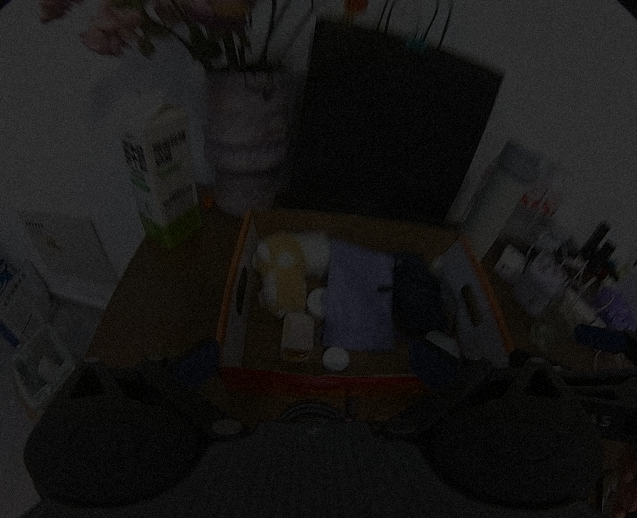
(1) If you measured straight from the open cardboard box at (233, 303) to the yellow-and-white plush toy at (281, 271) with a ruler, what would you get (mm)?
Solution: Just about 70 millimeters.
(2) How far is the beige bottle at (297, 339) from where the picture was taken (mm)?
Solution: About 309 millimeters from the camera.
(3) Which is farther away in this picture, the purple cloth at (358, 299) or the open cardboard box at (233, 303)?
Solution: I think the purple cloth.
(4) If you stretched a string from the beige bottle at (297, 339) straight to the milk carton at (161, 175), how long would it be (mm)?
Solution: approx 263 millimeters
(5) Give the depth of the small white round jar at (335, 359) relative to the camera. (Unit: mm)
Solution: Maybe 329 millimeters.
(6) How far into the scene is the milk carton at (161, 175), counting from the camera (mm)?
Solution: Its depth is about 333 millimeters.
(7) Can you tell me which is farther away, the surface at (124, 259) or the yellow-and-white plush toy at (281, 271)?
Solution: The surface at (124, 259) sits farther back.
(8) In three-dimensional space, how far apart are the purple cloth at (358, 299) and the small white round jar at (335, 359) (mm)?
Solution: 84 millimeters
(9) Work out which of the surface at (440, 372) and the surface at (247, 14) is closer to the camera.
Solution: I'd say the surface at (440, 372).
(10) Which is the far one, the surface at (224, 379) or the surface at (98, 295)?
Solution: The surface at (98, 295) is the more distant one.
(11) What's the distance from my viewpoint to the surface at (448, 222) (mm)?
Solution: I'd estimate 569 millimeters.
